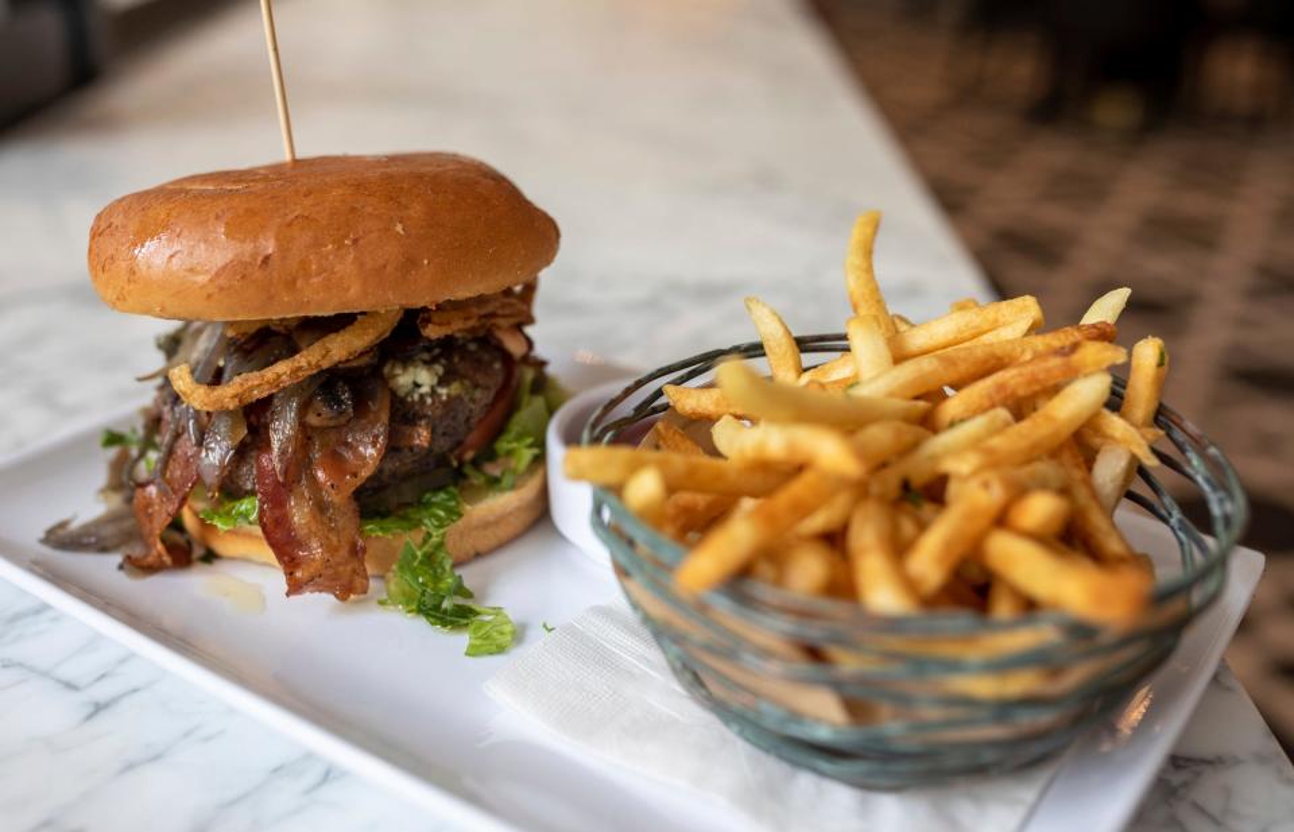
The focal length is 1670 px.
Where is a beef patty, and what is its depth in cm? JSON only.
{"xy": [418, 416], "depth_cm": 45.7}
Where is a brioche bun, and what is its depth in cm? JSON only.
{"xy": [318, 239], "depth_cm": 42.6}
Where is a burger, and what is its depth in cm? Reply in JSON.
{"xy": [328, 368], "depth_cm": 45.2}
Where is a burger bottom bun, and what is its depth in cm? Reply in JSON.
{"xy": [384, 550], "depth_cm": 44.8}
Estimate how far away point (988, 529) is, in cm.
32.7
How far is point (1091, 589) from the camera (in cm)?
30.2
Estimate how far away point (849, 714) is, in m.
0.333
